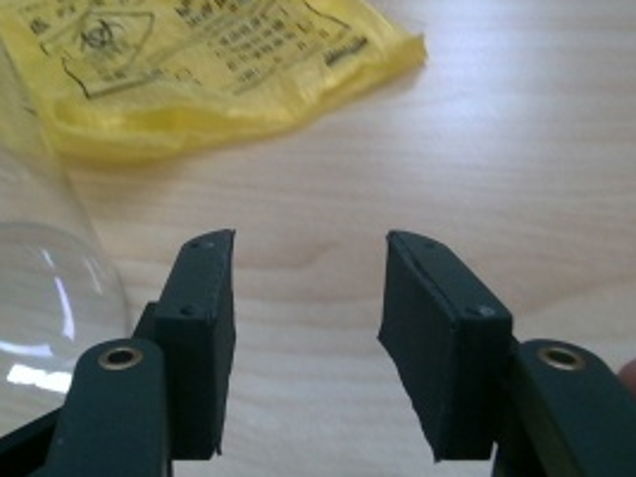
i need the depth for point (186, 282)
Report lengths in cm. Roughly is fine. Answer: 8 centimetres.
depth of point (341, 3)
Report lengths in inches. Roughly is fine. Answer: Approximately 11 inches.
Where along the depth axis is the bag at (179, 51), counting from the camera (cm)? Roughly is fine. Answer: 28 centimetres from the camera.
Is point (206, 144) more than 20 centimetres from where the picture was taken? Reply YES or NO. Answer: YES
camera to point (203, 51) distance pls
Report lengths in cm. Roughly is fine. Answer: Close to 28 centimetres.
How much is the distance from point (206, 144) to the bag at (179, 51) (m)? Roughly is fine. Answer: I'd say 0.08 metres.
